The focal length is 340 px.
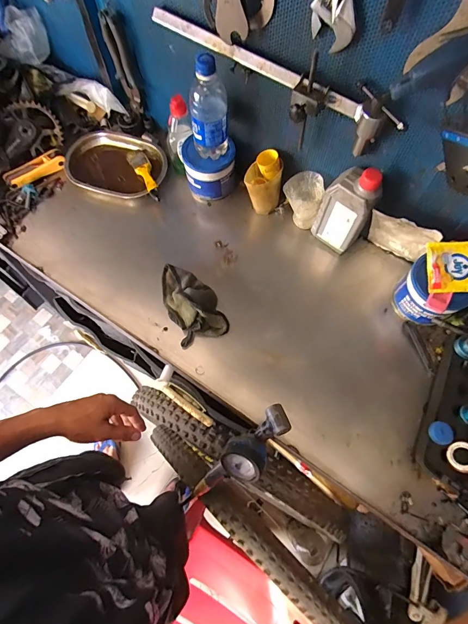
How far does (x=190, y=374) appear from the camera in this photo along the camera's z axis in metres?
0.576

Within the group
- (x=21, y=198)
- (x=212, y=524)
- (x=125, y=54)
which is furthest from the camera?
(x=212, y=524)

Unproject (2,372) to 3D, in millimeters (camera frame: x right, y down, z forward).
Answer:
(-960, 252, 1417)

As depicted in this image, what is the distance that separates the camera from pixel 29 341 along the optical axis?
146.8 centimetres

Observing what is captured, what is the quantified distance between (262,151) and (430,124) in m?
0.281

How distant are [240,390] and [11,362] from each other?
4.205 ft

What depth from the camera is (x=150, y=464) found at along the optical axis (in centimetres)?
127.8

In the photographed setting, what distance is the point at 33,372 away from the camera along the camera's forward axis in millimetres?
1417

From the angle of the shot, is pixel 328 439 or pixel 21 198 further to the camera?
pixel 21 198

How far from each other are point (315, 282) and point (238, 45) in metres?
0.404

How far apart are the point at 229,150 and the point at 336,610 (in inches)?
34.04

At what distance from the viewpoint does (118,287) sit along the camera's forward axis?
65.5 centimetres

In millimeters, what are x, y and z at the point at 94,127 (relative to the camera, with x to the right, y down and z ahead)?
(-320, -422, 783)

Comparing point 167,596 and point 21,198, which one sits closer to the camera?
point 167,596

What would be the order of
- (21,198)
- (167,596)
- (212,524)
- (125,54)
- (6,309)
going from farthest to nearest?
1. (6,309)
2. (212,524)
3. (21,198)
4. (125,54)
5. (167,596)

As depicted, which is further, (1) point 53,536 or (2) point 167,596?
(2) point 167,596

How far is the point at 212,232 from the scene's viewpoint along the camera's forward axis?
2.295 ft

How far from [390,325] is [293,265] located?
0.701 feet

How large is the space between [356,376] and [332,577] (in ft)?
2.830

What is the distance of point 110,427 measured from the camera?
516mm

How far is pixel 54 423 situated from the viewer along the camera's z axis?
0.467 meters

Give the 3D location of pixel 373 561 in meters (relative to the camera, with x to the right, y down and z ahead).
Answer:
(0.384, 0.687, 0.941)

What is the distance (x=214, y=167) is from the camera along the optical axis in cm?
64.7
